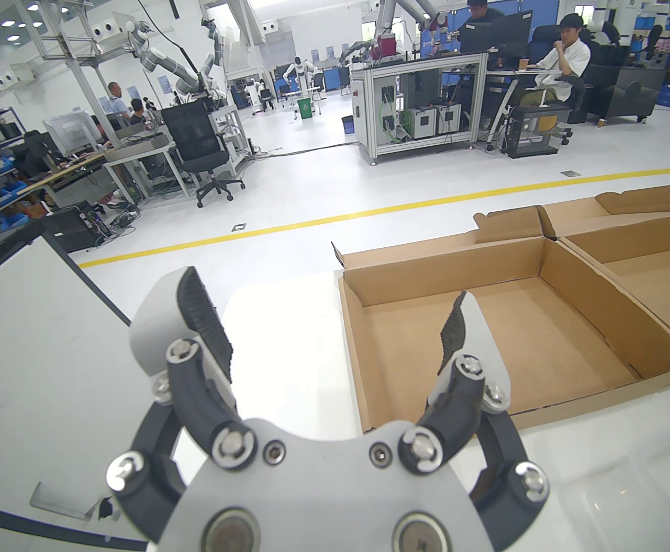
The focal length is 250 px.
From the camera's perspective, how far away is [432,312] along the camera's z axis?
1.217 ft

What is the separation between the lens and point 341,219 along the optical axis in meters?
2.05

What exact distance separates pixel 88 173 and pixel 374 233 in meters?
3.64

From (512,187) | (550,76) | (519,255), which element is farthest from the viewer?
(550,76)

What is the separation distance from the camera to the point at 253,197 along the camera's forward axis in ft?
9.03

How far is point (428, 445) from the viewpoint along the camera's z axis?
58 millimetres

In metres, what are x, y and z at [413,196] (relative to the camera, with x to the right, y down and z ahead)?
(0.752, -0.722, 2.158)

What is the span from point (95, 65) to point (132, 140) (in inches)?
51.29

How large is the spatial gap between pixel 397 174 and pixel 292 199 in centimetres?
109.9

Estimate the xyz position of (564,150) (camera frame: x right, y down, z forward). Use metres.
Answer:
(2.482, -1.349, 2.417)

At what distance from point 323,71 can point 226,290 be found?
589.7 cm

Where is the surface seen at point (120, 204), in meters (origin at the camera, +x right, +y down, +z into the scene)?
(-2.800, -1.024, 3.265)

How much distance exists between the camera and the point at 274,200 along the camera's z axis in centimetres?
258.9

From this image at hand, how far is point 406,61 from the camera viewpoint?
230.1 centimetres

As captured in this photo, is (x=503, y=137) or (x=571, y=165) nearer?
(x=571, y=165)

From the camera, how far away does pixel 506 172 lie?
2.22 meters

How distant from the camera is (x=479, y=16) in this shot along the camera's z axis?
7.816 feet

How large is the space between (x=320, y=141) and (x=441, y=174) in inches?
88.07

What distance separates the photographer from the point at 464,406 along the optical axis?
69 mm

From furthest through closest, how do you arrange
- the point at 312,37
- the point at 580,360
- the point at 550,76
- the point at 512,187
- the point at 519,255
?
the point at 312,37 → the point at 550,76 → the point at 512,187 → the point at 519,255 → the point at 580,360

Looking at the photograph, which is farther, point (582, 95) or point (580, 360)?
point (582, 95)

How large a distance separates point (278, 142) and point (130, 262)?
311.5 cm

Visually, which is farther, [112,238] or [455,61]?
[112,238]
